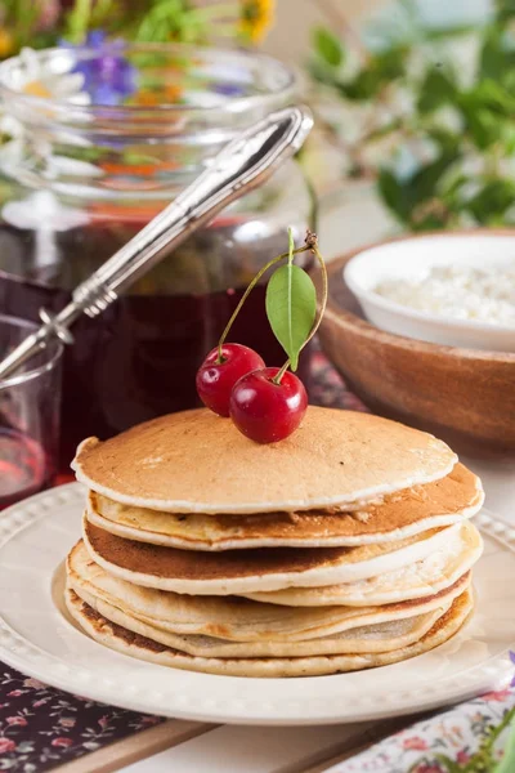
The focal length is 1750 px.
> Report the depth value at the cherry stem at (x=321, y=308). Use centimeters. Round it.
51 centimeters
> Work out how far point (x=435, y=604) is from the camera's viewpoint. Use centimeters. Round it.
49 centimeters
> Which one is deeper in the image, the cherry pair or point (x=220, y=275)?
Point (x=220, y=275)
> How far is the stack of pancakes from where the picture was taken, in centimeters? Round it.
48 centimeters
> How far away from the viewer does the pancake at (x=259, y=666) sit, in centimeters? Round it.
47 centimeters
> What depth does the camera see point (x=416, y=464) at, in centimeters? Round it.
50 centimeters
> Find the distance between the green leaf at (x=291, y=308) and the camera. Use centimeters. Round it.
50 centimeters
